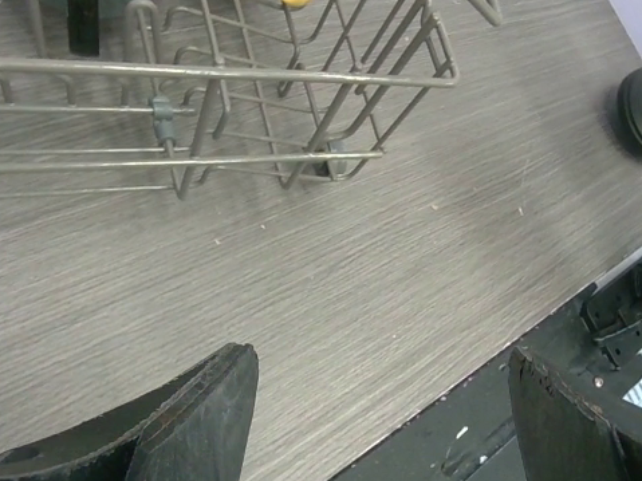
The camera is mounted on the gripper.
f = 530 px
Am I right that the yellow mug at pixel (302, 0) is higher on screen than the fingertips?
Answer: yes
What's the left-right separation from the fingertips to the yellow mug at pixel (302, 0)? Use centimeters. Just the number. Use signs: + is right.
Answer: -5.7
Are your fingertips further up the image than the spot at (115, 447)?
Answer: yes
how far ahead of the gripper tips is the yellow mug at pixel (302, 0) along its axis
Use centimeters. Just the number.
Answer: 30.3
